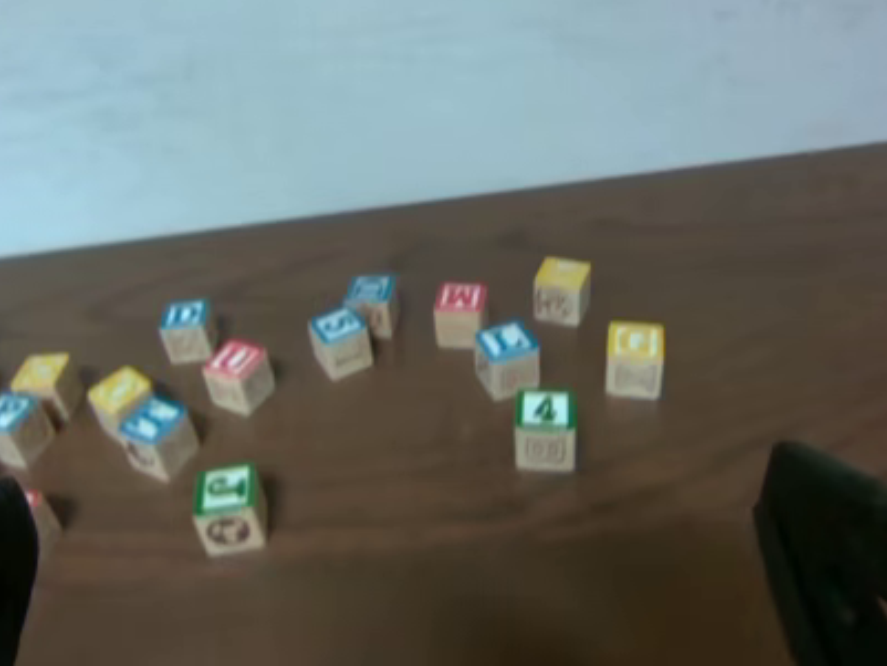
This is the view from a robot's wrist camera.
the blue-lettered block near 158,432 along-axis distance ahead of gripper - 25.0 centimetres.
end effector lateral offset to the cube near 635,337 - Right by 14.7 centimetres.
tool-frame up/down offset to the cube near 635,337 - Down by 13.7 centimetres.
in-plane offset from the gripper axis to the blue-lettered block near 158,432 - Left by 12.2 centimetres, then down by 17.8 centimetres.
